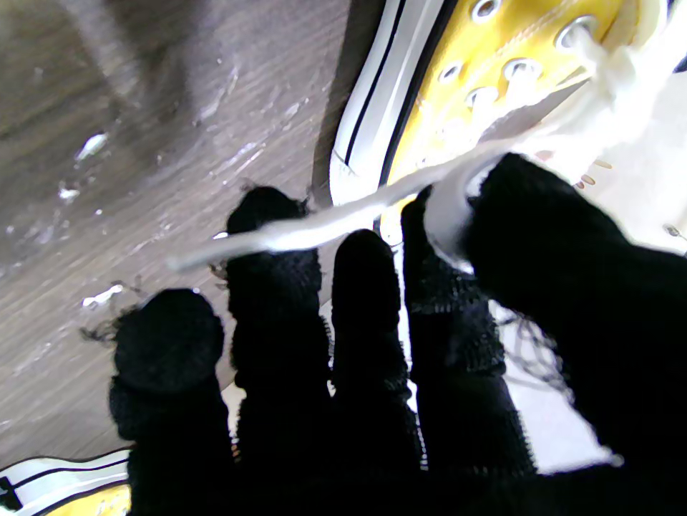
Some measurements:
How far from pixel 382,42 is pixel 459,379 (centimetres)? About 11.4 cm.
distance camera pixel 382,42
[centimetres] It's roughly 13.8 cm from the lens.
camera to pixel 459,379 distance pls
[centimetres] That's 9.6 cm.
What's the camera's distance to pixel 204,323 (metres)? I'd estimate 0.083 m.
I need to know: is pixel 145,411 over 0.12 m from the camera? no
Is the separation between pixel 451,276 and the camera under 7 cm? no
